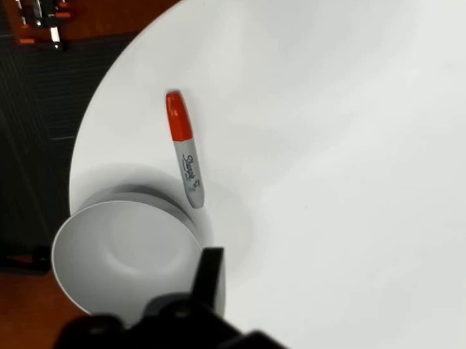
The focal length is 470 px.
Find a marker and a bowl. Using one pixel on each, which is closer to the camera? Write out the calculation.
Marker: at (186, 148), depth: about 51.8 cm
Bowl: at (124, 243), depth: about 58.5 cm
Depths: 51.8 < 58.5
Closer to the camera: marker
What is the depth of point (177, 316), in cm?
11.2
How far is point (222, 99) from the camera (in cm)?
50.4
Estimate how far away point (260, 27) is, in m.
0.47
